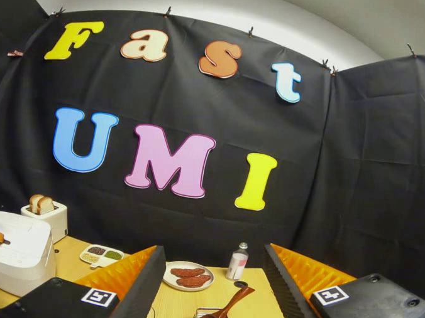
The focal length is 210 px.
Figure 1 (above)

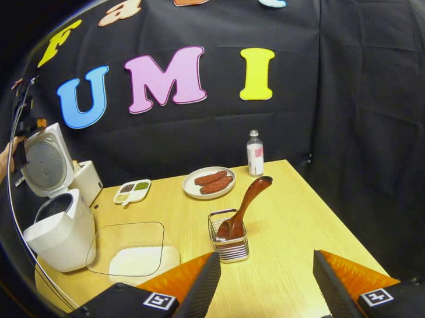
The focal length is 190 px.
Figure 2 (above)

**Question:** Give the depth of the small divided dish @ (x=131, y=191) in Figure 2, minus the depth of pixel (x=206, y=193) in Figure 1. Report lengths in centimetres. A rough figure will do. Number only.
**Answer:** -16

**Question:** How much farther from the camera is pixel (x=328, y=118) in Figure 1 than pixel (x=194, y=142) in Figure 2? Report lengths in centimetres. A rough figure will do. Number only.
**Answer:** 15

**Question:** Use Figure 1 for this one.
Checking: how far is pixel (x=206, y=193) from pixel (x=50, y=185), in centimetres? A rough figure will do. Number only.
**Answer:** 76

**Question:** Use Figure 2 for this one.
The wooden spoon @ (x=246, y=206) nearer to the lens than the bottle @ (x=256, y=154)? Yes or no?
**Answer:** yes

